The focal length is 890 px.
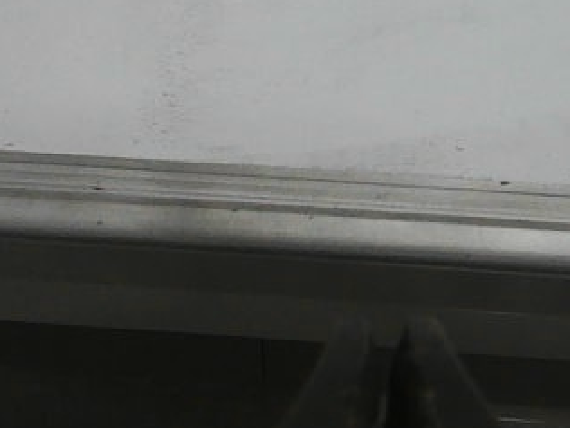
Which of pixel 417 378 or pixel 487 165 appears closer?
pixel 417 378

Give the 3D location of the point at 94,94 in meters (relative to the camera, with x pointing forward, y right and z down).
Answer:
(0.216, -0.045, -0.028)

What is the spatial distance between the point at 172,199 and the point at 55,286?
34 mm

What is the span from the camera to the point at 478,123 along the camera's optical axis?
7.90 inches

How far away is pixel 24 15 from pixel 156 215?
0.192 ft

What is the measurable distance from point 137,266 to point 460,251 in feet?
0.24

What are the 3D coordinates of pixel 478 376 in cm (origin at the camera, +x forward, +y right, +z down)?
(20.5, 4.5, 3.7)

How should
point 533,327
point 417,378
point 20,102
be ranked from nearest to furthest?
point 417,378, point 533,327, point 20,102

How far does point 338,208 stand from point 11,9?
9.2 centimetres

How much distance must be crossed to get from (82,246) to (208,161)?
0.03 m

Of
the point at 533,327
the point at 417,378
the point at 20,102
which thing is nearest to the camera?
the point at 417,378

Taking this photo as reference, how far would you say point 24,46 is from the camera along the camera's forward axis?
21.9 cm

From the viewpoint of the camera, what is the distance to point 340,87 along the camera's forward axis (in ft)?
0.68

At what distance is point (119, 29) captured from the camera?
0.707 feet

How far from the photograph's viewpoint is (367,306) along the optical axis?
0.670 feet

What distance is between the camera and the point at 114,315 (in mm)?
216

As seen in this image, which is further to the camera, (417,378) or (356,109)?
(356,109)

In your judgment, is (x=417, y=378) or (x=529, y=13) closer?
(x=417, y=378)

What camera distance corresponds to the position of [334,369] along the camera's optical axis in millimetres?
98

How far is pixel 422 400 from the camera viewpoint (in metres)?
0.09

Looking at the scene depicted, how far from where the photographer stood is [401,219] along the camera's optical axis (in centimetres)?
20.3

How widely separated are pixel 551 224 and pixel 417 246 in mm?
31

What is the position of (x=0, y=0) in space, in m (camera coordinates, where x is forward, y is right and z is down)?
(0.220, -0.068, -0.051)
